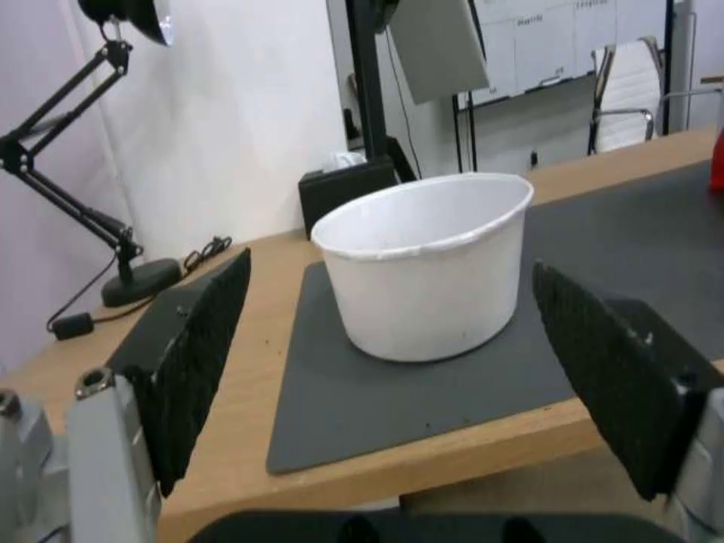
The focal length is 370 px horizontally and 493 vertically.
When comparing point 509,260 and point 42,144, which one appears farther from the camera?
point 42,144

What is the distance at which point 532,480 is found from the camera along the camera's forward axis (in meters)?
1.208

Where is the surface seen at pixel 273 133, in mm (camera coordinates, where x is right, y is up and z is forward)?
(-204, 243, 852)

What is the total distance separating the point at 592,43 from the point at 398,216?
315.1 cm

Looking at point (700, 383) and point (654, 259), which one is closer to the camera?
point (700, 383)

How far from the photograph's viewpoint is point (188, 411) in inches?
3.50

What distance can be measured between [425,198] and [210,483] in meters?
0.354

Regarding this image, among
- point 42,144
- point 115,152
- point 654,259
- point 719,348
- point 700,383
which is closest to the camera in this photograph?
point 700,383

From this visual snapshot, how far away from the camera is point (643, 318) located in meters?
0.087

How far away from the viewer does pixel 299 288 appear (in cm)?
57.2

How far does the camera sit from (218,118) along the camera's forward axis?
841 millimetres

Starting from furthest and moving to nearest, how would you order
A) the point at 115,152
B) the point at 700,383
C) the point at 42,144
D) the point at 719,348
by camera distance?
the point at 115,152 → the point at 42,144 → the point at 719,348 → the point at 700,383

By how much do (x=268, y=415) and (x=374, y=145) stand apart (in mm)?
766

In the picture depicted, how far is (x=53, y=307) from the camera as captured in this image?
2.888 ft

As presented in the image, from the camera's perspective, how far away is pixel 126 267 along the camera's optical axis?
72.8 cm

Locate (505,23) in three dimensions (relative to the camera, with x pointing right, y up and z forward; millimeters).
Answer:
(1084, 1398, 2724)

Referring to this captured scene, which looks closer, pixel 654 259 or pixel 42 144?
pixel 654 259

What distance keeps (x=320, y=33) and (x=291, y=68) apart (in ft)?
0.279

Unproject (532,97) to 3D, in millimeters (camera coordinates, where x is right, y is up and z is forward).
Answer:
(1409, 1072, 2985)

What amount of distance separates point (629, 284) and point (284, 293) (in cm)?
43.7

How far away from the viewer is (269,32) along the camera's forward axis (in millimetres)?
804

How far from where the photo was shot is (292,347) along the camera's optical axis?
0.418 meters

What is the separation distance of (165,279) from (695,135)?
3.806ft
